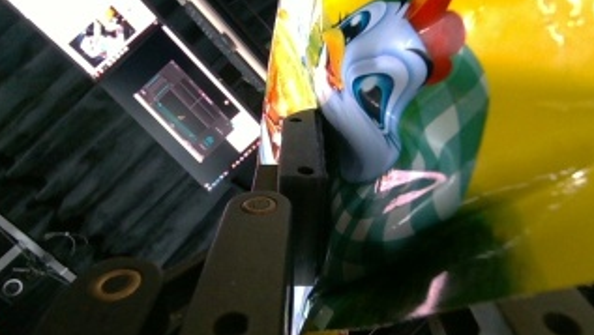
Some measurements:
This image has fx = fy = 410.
- Estimate the distance between the camera and pixel (259, 81). In feet, please. Number only.
= 5.2
- Depth estimate for pixel (139, 57), please. In feet, please. Number only.
= 5.4
- how far apart pixel (156, 2) and pixel (158, 234)
In feet, please. Number only.
= 3.8
- Please determine how far apart pixel (12, 221) and pixel (139, 57) are. In feet, please. Number only.
= 3.7
- how far away is pixel (25, 287) from the camera in this shot
In feet, please. Number only.
= 6.8
- Depth reading at pixel (12, 221) (feet)? Number only.
= 6.8
- What distance is pixel (148, 146) from the camera at (feet)? Number only.
= 6.8
- I'm trying to tell which is farther from the camera, pixel (156, 2) or pixel (158, 234).
= pixel (158, 234)
